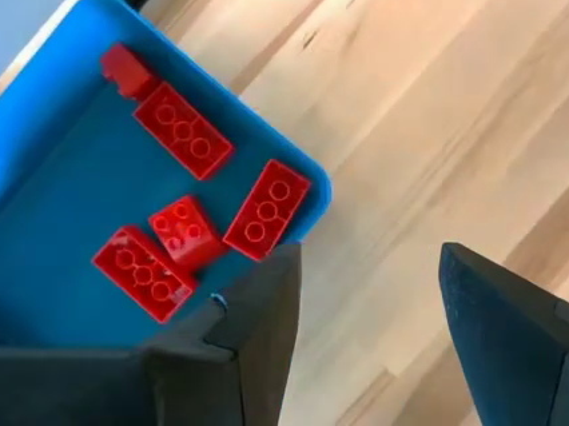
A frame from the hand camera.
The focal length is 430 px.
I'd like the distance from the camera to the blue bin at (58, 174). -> Maybe 0.311 metres.
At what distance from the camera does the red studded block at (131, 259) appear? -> The camera is 0.293 metres from the red studded block at (131, 259).
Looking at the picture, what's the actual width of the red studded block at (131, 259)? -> The red studded block at (131, 259): about 0.036 metres.
